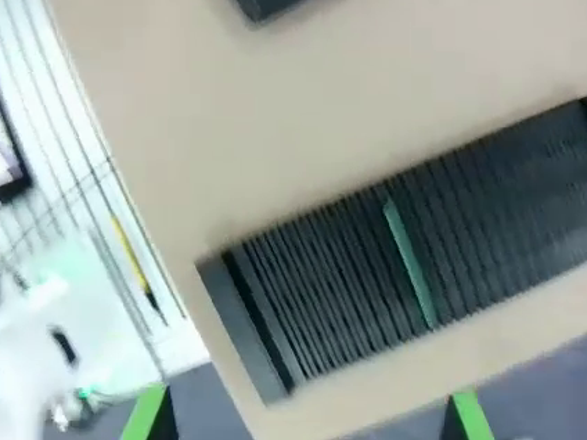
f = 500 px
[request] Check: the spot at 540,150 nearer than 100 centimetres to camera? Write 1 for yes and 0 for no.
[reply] 1
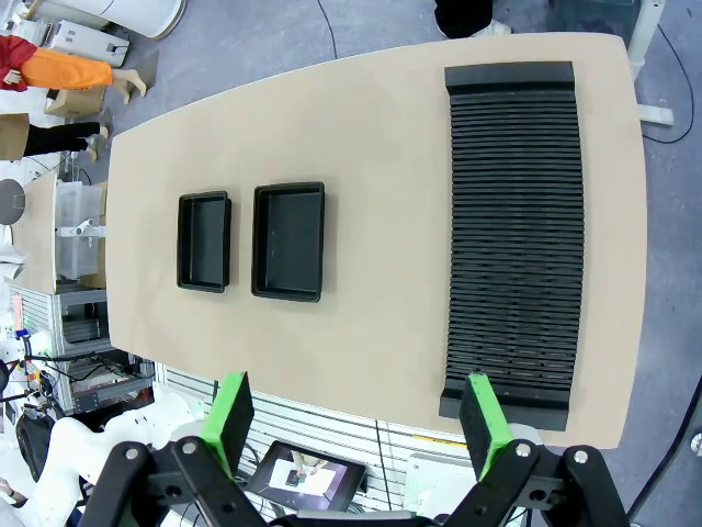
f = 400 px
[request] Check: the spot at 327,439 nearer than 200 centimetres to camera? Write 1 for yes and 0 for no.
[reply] 1
